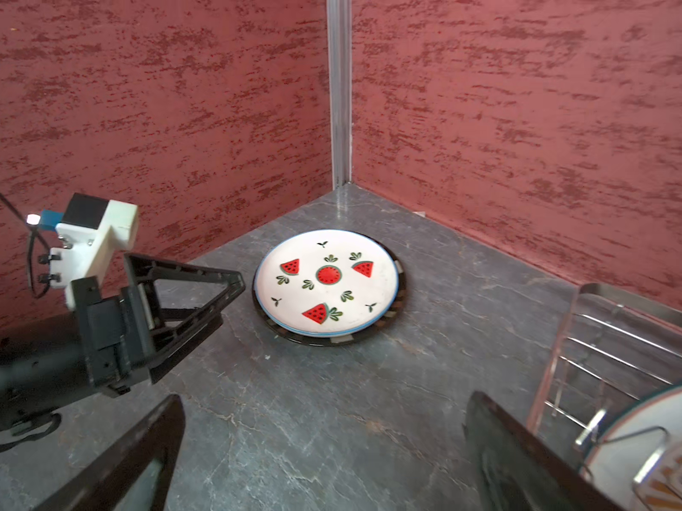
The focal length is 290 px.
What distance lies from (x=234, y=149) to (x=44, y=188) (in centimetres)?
28.1

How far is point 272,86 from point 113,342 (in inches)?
19.83

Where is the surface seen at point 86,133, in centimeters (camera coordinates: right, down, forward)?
(-35.2, -15.8, 36.6)

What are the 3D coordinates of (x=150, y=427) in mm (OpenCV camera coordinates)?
(-53, 45, 77)

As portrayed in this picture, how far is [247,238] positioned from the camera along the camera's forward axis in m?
0.544

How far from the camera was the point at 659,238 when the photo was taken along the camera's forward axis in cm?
38.0

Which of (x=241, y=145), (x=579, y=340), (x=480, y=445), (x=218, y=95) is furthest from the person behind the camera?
(x=241, y=145)

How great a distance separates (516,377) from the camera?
13.43 inches

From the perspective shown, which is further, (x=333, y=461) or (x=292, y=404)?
(x=292, y=404)

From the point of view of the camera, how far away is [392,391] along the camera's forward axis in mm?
328

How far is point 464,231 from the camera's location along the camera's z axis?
57.4 cm

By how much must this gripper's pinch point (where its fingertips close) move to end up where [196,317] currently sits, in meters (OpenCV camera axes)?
(-0.089, -0.009, 0.093)

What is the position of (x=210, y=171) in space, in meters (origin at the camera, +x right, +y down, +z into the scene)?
(-0.243, -0.146, 0.510)

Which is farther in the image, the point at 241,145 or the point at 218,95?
the point at 241,145

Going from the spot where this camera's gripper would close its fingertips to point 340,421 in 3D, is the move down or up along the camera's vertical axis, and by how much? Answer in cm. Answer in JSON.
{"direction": "down", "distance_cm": 11.3}

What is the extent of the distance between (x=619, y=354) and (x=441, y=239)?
26.0 cm

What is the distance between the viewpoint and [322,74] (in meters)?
0.592

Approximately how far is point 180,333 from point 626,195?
0.511 m

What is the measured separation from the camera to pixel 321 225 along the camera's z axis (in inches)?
22.57

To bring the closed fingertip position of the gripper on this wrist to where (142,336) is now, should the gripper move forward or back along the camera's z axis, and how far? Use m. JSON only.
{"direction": "forward", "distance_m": 0.062}

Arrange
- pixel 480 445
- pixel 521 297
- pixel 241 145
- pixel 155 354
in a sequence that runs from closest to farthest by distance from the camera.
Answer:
1. pixel 480 445
2. pixel 155 354
3. pixel 521 297
4. pixel 241 145

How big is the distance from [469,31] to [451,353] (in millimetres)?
419

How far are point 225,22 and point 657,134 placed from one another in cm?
57.8

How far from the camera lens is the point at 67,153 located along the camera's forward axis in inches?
14.25

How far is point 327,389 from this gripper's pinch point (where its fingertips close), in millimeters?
251

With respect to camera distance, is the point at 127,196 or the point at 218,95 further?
the point at 218,95

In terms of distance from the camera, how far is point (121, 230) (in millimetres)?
220
